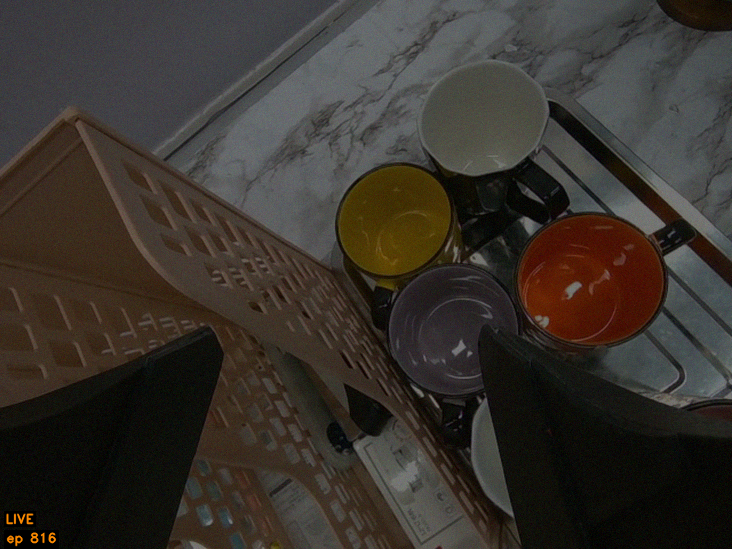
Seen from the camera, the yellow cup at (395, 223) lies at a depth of 40.1 centimeters.
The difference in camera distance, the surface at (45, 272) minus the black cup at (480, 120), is -9.4 centimeters.
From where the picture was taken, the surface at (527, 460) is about 10.7 centimeters away.
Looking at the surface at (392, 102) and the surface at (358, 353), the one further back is the surface at (392, 102).
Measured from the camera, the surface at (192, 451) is 12.7 centimeters away.
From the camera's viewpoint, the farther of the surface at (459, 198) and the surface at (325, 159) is the surface at (325, 159).
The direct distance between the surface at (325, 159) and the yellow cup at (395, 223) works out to 11.1 centimeters.
